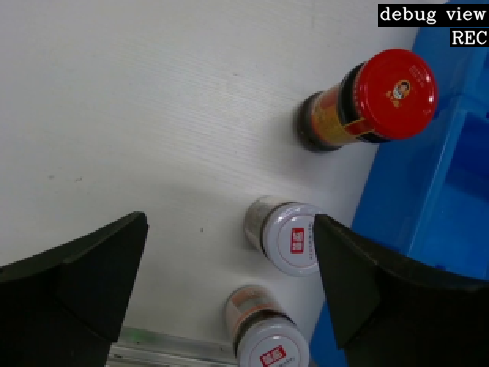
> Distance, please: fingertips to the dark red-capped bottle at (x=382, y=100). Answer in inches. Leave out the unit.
5.8
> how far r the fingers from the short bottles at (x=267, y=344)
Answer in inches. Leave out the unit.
5.9
